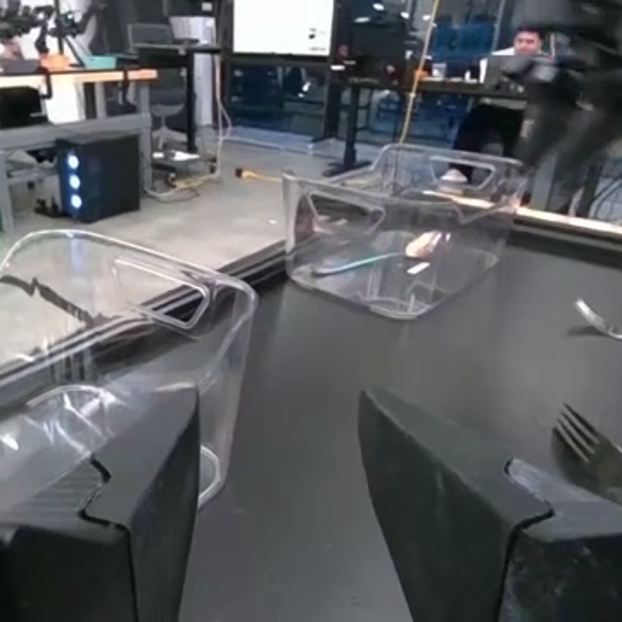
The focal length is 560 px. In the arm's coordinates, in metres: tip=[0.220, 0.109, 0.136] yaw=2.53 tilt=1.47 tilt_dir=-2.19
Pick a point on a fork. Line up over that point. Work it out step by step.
Fork: pixel (603, 456)
Spot straight below the gripper: below the picture
Error right in the picture ≈ 0.213 m
Error up in the picture ≈ 0.168 m
Picture right, in the arm's axes = (cos(yaw), sin(yaw)) = (cos(2.53), sin(2.53)) = (-0.819, 0.574)
Picture up, in the arm's axes = (-sin(yaw), cos(yaw)) = (-0.574, -0.819)
Move = error right × picture right + error up × picture up = 0.213 × (-0.819, 0.574) + 0.168 × (-0.574, -0.819) = (-0.271, -0.015) m
Target = tip + move = (0.220, 0.109) + (-0.271, -0.015) = (-0.051, 0.094) m
Length of the move = √((-0.271)² + (-0.015)²) = 0.271 m
Lined up before moving (within 0.02 m)? 0.271 ≥ 0.02, so no
